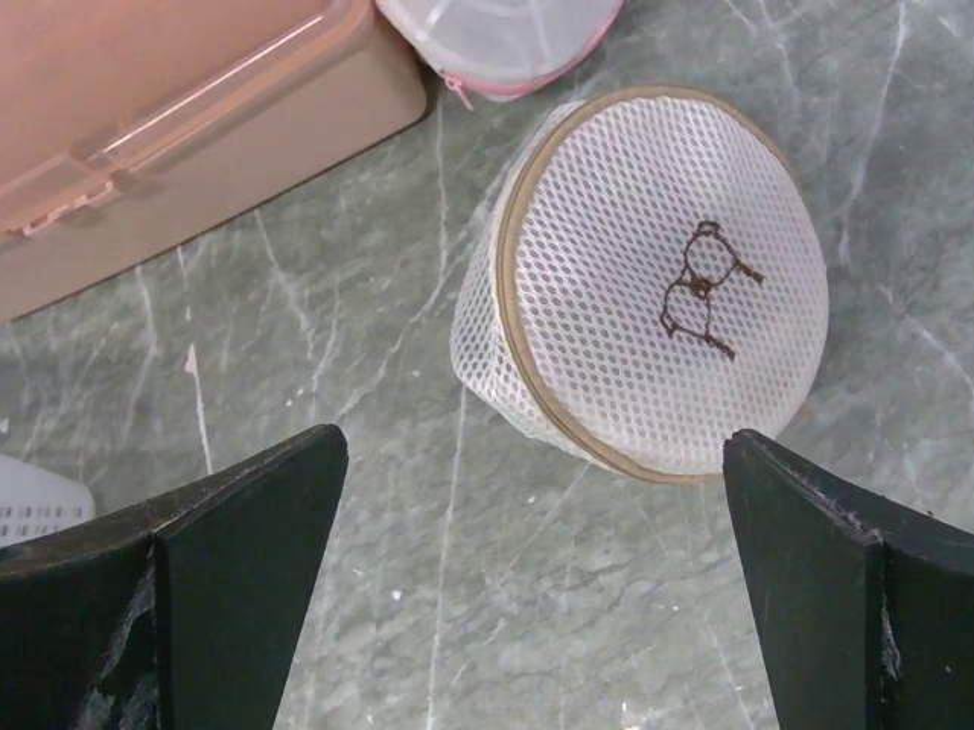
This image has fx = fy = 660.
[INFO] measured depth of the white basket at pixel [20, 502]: 0.385 m.
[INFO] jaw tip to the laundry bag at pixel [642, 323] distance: 0.114 m.
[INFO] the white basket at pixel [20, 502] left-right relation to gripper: Left.
